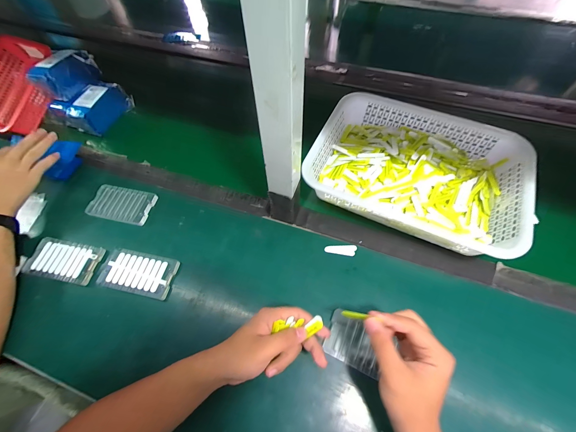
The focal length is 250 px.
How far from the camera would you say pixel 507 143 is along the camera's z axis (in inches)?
18.42

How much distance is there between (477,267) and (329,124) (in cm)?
36.3

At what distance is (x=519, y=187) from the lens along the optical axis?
1.399 feet

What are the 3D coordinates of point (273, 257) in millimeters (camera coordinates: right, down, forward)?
(-25, 73, 446)

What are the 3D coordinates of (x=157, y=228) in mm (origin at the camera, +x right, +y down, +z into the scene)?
(-251, 25, 488)

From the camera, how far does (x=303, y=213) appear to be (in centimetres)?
48.1

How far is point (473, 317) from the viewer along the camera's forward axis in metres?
0.391

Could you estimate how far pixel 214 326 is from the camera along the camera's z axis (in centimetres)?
39.9

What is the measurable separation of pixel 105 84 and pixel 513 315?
97.3 cm

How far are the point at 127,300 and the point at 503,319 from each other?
1.958ft

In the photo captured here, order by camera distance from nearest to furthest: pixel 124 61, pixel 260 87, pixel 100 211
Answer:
pixel 260 87
pixel 100 211
pixel 124 61

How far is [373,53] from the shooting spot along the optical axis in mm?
1062

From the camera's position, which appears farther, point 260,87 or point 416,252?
point 416,252

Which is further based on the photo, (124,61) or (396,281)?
(124,61)

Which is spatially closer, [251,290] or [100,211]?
[251,290]

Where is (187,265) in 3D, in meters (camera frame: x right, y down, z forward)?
(-0.180, 0.089, 0.454)

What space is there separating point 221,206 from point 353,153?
0.288 meters

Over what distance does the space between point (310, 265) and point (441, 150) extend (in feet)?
1.100

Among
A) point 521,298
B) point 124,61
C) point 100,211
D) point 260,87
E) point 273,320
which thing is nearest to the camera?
point 260,87

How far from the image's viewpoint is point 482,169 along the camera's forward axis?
0.487 meters

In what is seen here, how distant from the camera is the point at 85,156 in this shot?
566 millimetres

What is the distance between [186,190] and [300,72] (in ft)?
1.209

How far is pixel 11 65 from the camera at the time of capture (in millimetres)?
625
